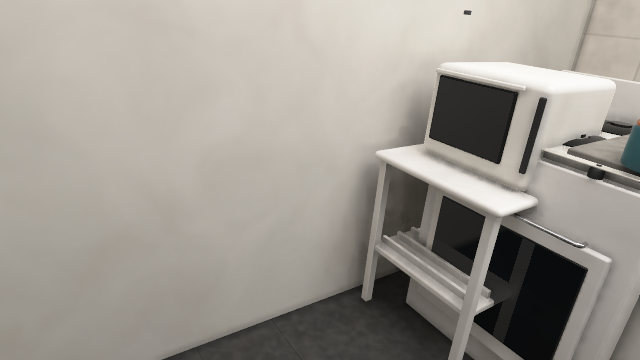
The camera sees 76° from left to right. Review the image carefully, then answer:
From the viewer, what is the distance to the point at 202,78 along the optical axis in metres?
1.22

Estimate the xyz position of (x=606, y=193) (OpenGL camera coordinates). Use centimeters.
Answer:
(78.9, -3.7, -113.6)

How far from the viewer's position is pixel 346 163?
5.447 feet

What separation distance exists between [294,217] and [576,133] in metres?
1.02

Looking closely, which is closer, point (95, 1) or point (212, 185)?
point (95, 1)

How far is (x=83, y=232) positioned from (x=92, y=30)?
22.09 inches

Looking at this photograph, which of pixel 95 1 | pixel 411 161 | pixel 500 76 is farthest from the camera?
pixel 411 161

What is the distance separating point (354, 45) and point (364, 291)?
105.9 centimetres

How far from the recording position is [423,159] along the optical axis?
156.3cm

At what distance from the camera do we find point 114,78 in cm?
108.8

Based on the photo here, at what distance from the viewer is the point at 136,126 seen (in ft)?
3.82

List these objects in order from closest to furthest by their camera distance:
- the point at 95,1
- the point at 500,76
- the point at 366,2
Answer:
the point at 95,1
the point at 500,76
the point at 366,2

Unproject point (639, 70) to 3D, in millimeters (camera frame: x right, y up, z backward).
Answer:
(1619, 555, -2089)

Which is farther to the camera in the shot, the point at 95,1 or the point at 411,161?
the point at 411,161

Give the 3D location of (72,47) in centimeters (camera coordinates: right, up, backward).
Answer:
(-60.8, 32.5, -101.2)

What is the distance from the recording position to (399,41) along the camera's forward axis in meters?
1.58

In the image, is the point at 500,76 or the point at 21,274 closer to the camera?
the point at 21,274

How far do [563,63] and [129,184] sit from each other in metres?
2.29

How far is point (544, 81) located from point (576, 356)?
2.792 feet

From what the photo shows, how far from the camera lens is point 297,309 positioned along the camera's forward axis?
1.81 meters

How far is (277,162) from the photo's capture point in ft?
4.83

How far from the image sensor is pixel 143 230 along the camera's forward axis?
1289 millimetres

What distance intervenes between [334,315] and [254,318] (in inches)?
13.72
